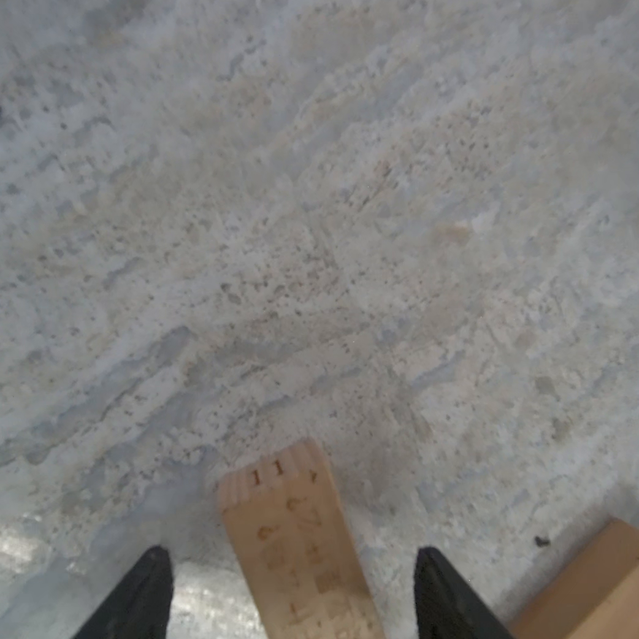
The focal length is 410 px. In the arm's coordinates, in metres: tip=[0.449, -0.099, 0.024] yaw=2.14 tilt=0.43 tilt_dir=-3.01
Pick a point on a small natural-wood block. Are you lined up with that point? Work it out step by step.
Small natural-wood block: pixel (276, 498)
Where the gripper would land: (295, 563)
Error right in the picture ≈ -0.006 m
Error up in the picture ≈ 0.018 m
Picture right, in the arm's axes = (cos(yaw), sin(yaw)) = (cos(2.14), sin(2.14)) = (-0.539, 0.842)
Picture up, in the arm's axes = (-sin(yaw), cos(yaw)) = (-0.842, -0.539)
Move = error right × picture right + error up × picture up = -0.006 × (-0.539, 0.842) + 0.018 × (-0.842, -0.539) = (-0.012, -0.015) m
Target = tip + move = (0.449, -0.099) + (-0.012, -0.015) = (0.437, -0.114) m
Distance to move = √((-0.012)² + (-0.015)²) = 0.019 m
Lined up (within 0.02 m)? 0.019 < 0.02, so yes
